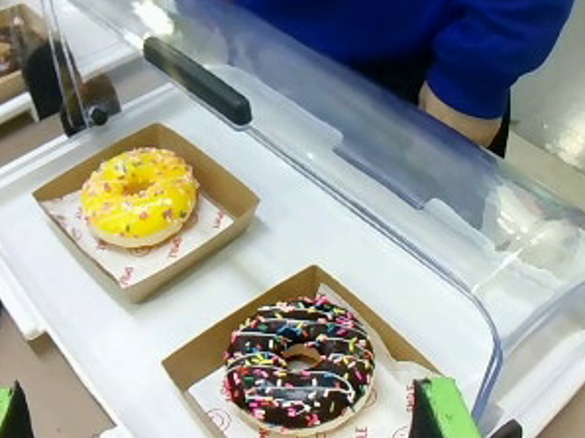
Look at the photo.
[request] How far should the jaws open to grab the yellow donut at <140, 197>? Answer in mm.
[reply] 92
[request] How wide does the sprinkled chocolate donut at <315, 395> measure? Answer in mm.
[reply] 93
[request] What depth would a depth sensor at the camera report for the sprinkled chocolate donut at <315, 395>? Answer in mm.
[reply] 410
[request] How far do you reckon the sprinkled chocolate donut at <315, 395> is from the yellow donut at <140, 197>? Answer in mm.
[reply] 221
